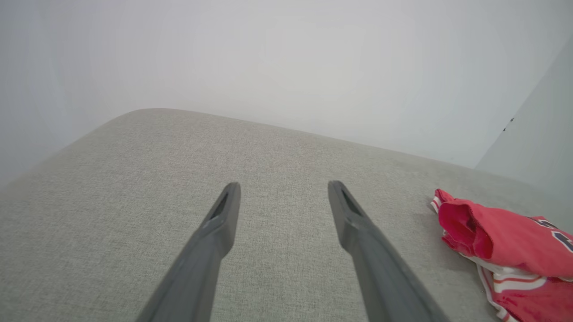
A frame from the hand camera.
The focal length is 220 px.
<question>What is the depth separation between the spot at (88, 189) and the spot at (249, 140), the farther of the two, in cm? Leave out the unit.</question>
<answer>14.9</answer>
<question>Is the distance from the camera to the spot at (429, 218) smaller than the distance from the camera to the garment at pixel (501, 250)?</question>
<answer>No.</answer>
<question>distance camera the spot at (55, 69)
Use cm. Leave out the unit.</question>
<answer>56.7</answer>
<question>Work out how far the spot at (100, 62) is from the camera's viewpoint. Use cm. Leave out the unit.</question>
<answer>56.4</answer>
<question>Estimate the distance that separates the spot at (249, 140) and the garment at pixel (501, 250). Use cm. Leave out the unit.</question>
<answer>35.1</answer>
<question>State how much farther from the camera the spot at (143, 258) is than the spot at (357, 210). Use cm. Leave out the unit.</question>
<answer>10.4</answer>
